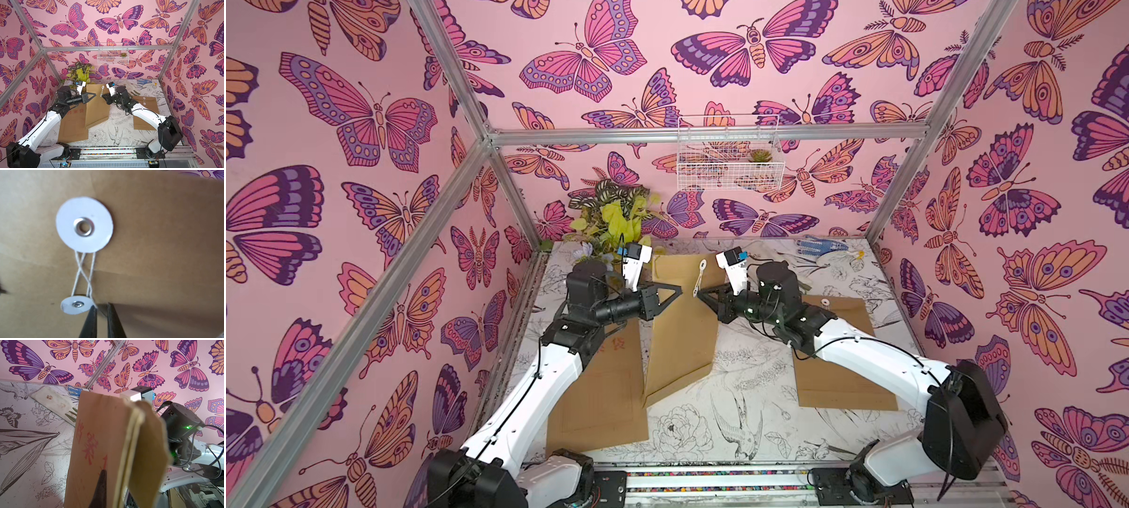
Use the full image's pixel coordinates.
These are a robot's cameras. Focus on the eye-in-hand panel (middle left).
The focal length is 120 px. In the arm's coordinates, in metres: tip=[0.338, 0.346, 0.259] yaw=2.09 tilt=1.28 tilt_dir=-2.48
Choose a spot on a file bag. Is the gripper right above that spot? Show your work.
File bag: pixel (173, 223)
Where the gripper would land: (102, 311)
Offset right in the picture: about 0.061 m
Offset up in the picture: about 0.015 m
Picture right, in the arm's axes = (cos(yaw), sin(yaw)) = (cos(2.09), sin(2.09)) = (-0.496, 0.868)
Picture up, in the arm's axes = (-sin(yaw), cos(yaw)) = (-0.868, -0.496)
Move = offset right * picture right + offset up * picture up = 0.061 * (-0.496, 0.868) + 0.015 * (-0.868, -0.496) = (-0.043, 0.046) m
Goal = tip + move = (0.338, 0.346) + (-0.043, 0.046) = (0.295, 0.392) m
Distance to move = sqrt((-0.043)^2 + 0.046^2) = 0.063 m
Lined up (within 0.02 m)? 0.063 >= 0.02, so no
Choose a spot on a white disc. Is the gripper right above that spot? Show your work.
White disc: pixel (84, 223)
Where the gripper would land: (102, 311)
Offset right in the picture: about 0.023 m (as if seen from straight overhead; perspective puts the point's pixel left of the landing spot)
Offset up in the picture: about 0.014 m
Picture right, in the arm's axes = (cos(yaw), sin(yaw)) = (cos(2.09), sin(2.09)) = (-0.496, 0.868)
Picture up, in the arm's axes = (-sin(yaw), cos(yaw)) = (-0.868, -0.496)
Move = offset right * picture right + offset up * picture up = 0.023 * (-0.496, 0.868) + 0.014 * (-0.868, -0.496) = (-0.024, 0.013) m
Goal = tip + move = (0.338, 0.346) + (-0.024, 0.013) = (0.314, 0.359) m
Distance to move = sqrt((-0.024)^2 + 0.013^2) = 0.027 m
Lined up (within 0.02 m)? 0.027 >= 0.02, so no
